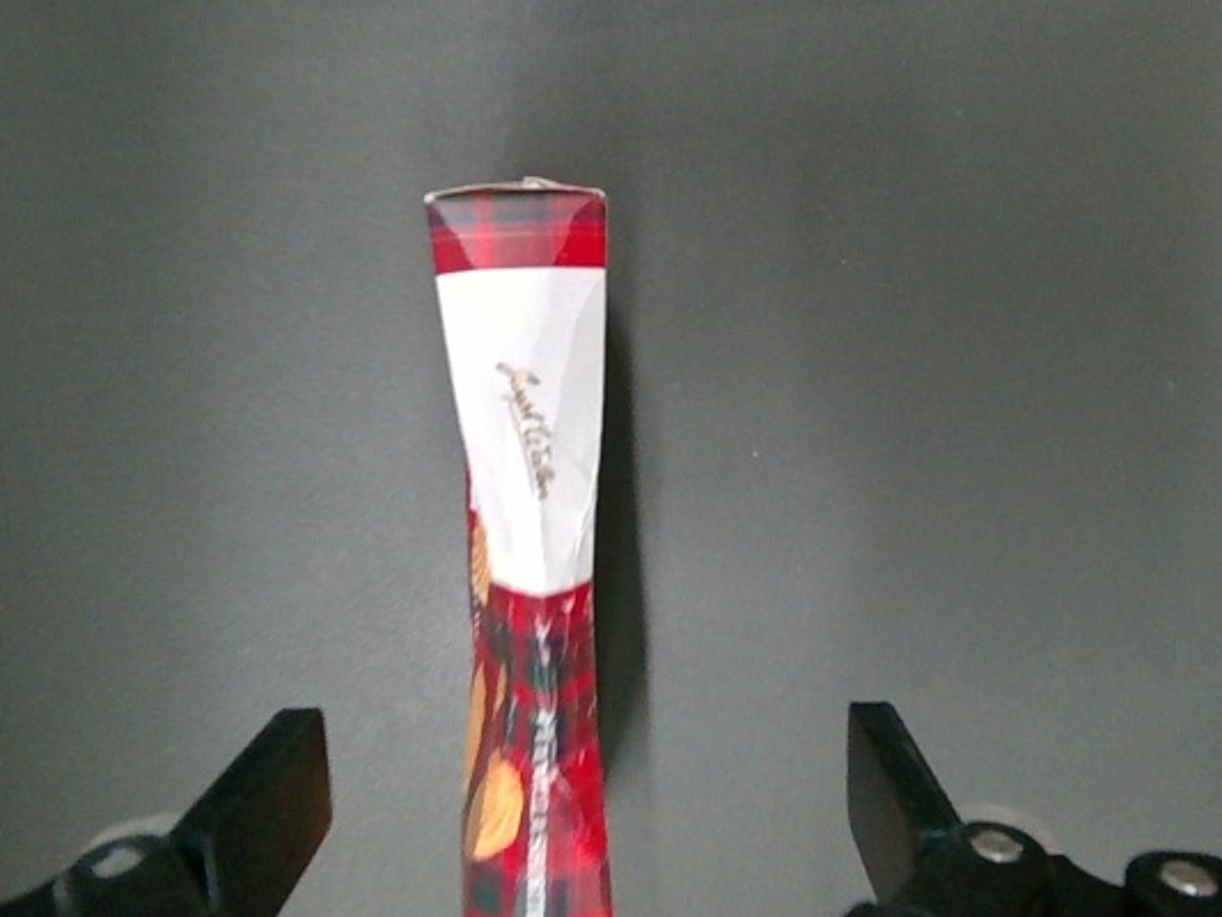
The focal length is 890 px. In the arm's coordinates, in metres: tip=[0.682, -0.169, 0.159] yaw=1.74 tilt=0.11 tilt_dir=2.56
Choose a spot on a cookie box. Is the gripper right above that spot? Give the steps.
Cookie box: pixel (526, 622)
Going straight down, the gripper lands at: (579, 643)
Gap right in the image ≈ -0.011 m
Gap up in the image ≈ 0.006 m
Image right, in the arm's axes = (cos(yaw), sin(yaw)) = (cos(1.74), sin(1.74)) = (-0.168, 0.986)
Image up, in the arm's axes = (-sin(yaw), cos(yaw)) = (-0.986, -0.168)
Move = gap right × image right + gap up × image up = -0.011 × (-0.168, 0.986) + 0.006 × (-0.986, -0.168) = (-0.004, -0.012) m
Goal = tip + move = (0.682, -0.169) + (-0.004, -0.012) = (0.678, -0.181) m
Distance to move = √((-0.004)² + (-0.012)²) = 0.013 m
Lined up (within 0.02 m)? 0.013 < 0.02, so yes
